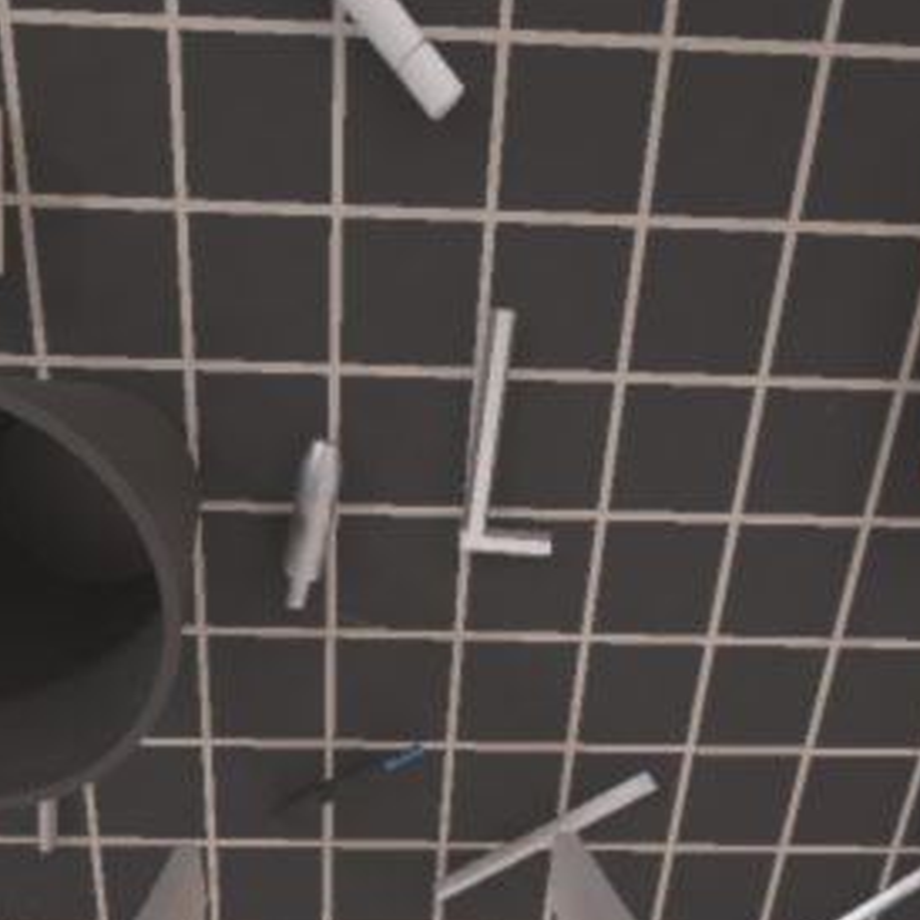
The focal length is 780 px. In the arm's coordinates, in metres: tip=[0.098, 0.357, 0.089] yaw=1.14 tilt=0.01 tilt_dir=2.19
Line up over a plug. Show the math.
Plug: pixel (310, 518)
Going straight down, the gripper lands at: (364, 559)
Offset right in the image: about -0.014 m
Offset up in the image: about 0.017 m
Image right, in the arm's axes = (cos(yaw), sin(yaw)) = (cos(1.14), sin(1.14)) = (0.418, 0.909)
Image up, in the arm's axes = (-sin(yaw), cos(yaw)) = (-0.909, 0.418)
Move = offset right * image right + offset up * image up = -0.014 * (0.418, 0.909) + 0.017 * (-0.909, 0.418) = (-0.021, -0.006) m
Goal = tip + move = (0.098, 0.357) + (-0.021, -0.006) = (0.077, 0.351) m
Distance to move = sqrt((-0.021)^2 + (-0.006)^2) = 0.022 m
Lined up to begin with (within 0.02 m)? 0.022 >= 0.02, so no
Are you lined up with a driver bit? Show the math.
Driver bit: pixel (542, 834)
Going straight down, the gripper lands at: (364, 559)
Offset right in the image: about 0.056 m
Offset up in the image: about -0.098 m
Image right, in the arm's axes = (cos(yaw), sin(yaw)) = (cos(1.14), sin(1.14)) = (0.418, 0.909)
Image up, in the arm's axes = (-sin(yaw), cos(yaw)) = (-0.909, 0.418)
Move = offset right * image right + offset up * image up = 0.056 * (0.418, 0.909) + (-0.098) * (-0.909, 0.418) = (0.112, 0.010) m
Goal = tip + move = (0.098, 0.357) + (0.112, 0.010) = (0.210, 0.367) m
Distance to move = sqrt(0.112^2 + 0.010^2) = 0.112 m
Lined up (within 0.02 m)? 0.112 >= 0.02, so no
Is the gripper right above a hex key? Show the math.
Hex key: pixel (485, 451)
Going straight down, the gripper lands at: (364, 559)
Offset right in the image: about 0.035 m
Offset up in the image: about 0.032 m
Image right, in the arm's axes = (cos(yaw), sin(yaw)) = (cos(1.14), sin(1.14)) = (0.418, 0.909)
Image up, in the arm's axes = (-sin(yaw), cos(yaw)) = (-0.909, 0.418)
Move = offset right * image right + offset up * image up = 0.035 * (0.418, 0.909) + 0.032 * (-0.909, 0.418) = (-0.014, 0.045) m
Goal = tip + move = (0.098, 0.357) + (-0.014, 0.045) = (0.084, 0.402) m
Distance to move = sqrt((-0.014)^2 + 0.045^2) = 0.047 m
Lined up (within 0.02 m)? 0.047 >= 0.02, so no
